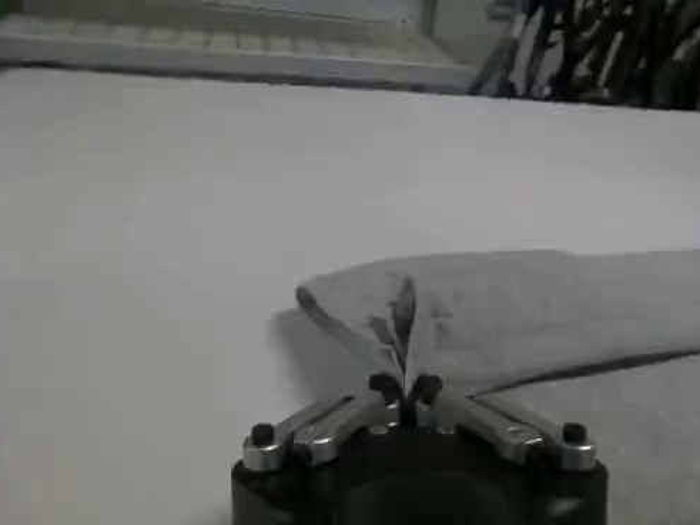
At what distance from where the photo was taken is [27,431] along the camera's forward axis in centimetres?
19.3

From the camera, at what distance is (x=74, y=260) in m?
0.271

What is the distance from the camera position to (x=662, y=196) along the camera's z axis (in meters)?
0.387

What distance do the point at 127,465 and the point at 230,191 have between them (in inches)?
7.78

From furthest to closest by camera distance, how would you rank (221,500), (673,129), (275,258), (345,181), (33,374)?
(673,129) → (345,181) → (275,258) → (33,374) → (221,500)

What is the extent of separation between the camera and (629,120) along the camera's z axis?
52.0 centimetres

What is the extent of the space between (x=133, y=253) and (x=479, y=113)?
37.3 cm

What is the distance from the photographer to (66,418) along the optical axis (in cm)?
19.9

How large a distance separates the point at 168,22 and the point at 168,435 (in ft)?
3.021

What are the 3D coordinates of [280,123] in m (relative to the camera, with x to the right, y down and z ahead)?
(-0.063, -0.126, 0.428)

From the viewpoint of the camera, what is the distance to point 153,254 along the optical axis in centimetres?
27.9

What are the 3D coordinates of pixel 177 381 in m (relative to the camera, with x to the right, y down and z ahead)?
(-0.078, 0.054, 0.215)

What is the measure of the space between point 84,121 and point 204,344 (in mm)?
274

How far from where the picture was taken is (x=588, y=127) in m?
0.495

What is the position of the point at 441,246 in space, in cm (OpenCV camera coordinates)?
(6.0, -1.1, 30.5)

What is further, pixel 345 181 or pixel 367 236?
pixel 345 181

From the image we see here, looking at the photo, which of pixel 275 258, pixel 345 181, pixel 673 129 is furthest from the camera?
pixel 673 129

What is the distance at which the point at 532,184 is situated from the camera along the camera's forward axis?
15.01 inches

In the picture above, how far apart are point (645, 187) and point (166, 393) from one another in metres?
0.404

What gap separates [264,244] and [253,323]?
64mm

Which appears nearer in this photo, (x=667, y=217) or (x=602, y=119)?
(x=667, y=217)

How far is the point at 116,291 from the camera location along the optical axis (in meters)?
0.255

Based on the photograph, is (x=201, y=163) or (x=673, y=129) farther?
(x=673, y=129)
